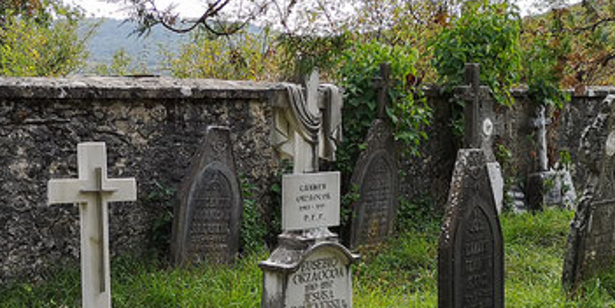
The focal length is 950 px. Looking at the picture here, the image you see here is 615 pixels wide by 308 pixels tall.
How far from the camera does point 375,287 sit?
7.46m

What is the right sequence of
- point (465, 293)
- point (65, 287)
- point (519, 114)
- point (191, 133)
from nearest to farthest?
1. point (465, 293)
2. point (65, 287)
3. point (191, 133)
4. point (519, 114)

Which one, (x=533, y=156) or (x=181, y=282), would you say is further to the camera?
(x=533, y=156)

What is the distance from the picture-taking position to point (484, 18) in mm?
10569

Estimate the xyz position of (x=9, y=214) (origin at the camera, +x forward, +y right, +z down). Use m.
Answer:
(7.19, -2.25, 0.46)

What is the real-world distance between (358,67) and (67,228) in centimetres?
352

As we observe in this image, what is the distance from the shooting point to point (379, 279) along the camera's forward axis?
310 inches

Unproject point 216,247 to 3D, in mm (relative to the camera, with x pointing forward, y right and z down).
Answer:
(8174, -785, 809)

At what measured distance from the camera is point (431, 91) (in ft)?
34.4

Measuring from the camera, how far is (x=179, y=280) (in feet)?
23.9

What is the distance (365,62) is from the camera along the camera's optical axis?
971 centimetres

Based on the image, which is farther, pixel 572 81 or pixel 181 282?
pixel 181 282

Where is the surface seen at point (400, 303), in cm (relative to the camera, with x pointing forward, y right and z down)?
(682, 67, 108)

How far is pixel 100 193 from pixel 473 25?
6759 millimetres

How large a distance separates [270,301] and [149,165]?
3.12 meters

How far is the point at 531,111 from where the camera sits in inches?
463

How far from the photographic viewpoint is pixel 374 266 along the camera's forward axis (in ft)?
27.2

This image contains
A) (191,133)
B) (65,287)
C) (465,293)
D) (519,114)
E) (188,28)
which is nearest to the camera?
(188,28)

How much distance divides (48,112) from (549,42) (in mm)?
4756

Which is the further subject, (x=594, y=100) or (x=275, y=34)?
(x=594, y=100)

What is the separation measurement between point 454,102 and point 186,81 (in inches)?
128

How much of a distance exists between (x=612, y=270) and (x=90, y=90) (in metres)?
4.28

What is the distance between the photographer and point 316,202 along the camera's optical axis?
5549mm
